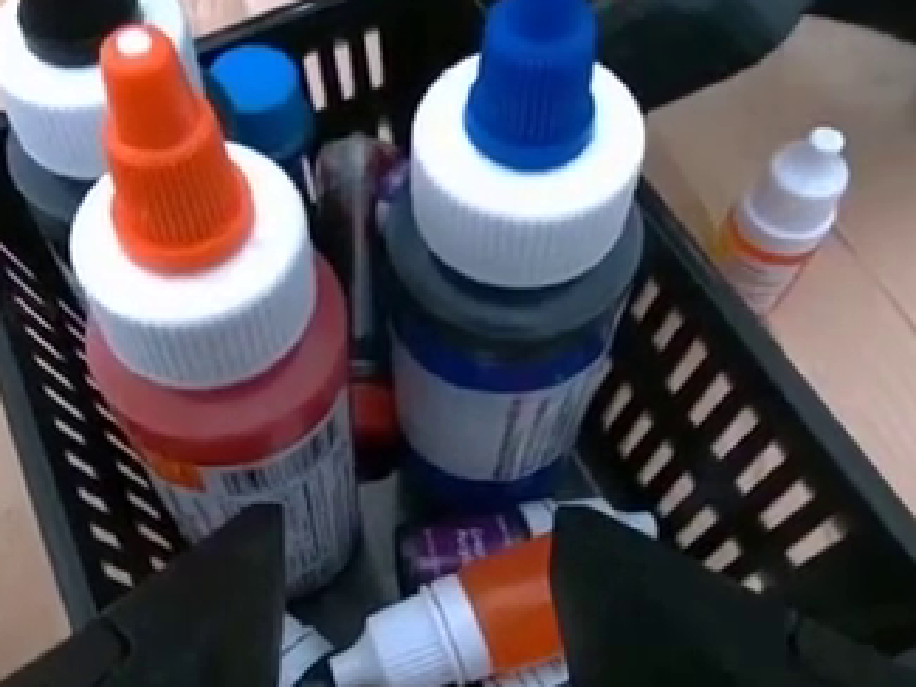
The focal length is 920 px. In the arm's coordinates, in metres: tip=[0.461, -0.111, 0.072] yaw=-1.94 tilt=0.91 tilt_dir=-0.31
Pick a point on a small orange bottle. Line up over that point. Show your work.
Small orange bottle: pixel (474, 629)
Going straight down, the gripper lands at: (425, 654)
Offset right in the picture ≈ 0.008 m
Offset up in the picture ≈ 0.003 m
Picture right, in the arm's axes = (cos(yaw), sin(yaw)) = (cos(-1.94), sin(-1.94)) = (-0.361, -0.933)
Picture up, in the arm's axes = (-sin(yaw), cos(yaw)) = (0.933, -0.361)
Move = offset right * picture right + offset up * picture up = 0.008 * (-0.361, -0.933) + 0.003 * (0.933, -0.361) = (0.000, -0.009) m
Goal = tip + move = (0.461, -0.111) + (0.000, -0.009) = (0.461, -0.120) m
Distance to move = sqrt(0.000^2 + (-0.009)^2) = 0.009 m
Lined up before moving (within 0.02 m)? 0.009 < 0.02, so yes
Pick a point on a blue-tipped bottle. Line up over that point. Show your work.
Blue-tipped bottle: pixel (517, 243)
Going straight down, the gripper lands at: (425, 654)
Offset right in the picture ≈ 0.012 m
Offset up in the picture ≈ 0.027 m
Picture right, in the arm's axes = (cos(yaw), sin(yaw)) = (cos(-1.94), sin(-1.94)) = (-0.361, -0.933)
Picture up, in the arm's axes = (-sin(yaw), cos(yaw)) = (0.933, -0.361)
Move = offset right * picture right + offset up * picture up = 0.012 * (-0.361, -0.933) + 0.027 * (0.933, -0.361) = (0.021, -0.021) m
Goal = tip + move = (0.461, -0.111) + (0.021, -0.021) = (0.482, -0.132) m
Distance to move = sqrt(0.021^2 + (-0.021)^2) = 0.030 m
Lined up before moving (within 0.02 m)? 0.030 >= 0.02, so no
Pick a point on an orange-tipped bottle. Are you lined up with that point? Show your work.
Orange-tipped bottle: pixel (215, 302)
Going straight down, the gripper lands at: (425, 654)
Offset right in the picture ≈ -0.021 m
Offset up in the picture ≈ 0.018 m
Picture right, in the arm's axes = (cos(yaw), sin(yaw)) = (cos(-1.94), sin(-1.94)) = (-0.361, -0.933)
Picture up, in the arm's axes = (-sin(yaw), cos(yaw)) = (0.933, -0.361)
Move = offset right * picture right + offset up * picture up = -0.021 * (-0.361, -0.933) + 0.018 * (0.933, -0.361) = (0.024, 0.013) m
Goal = tip + move = (0.461, -0.111) + (0.024, 0.013) = (0.485, -0.098) m
Distance to move = sqrt(0.024^2 + 0.013^2) = 0.027 m
Lined up (within 0.02 m)? 0.027 >= 0.02, so no
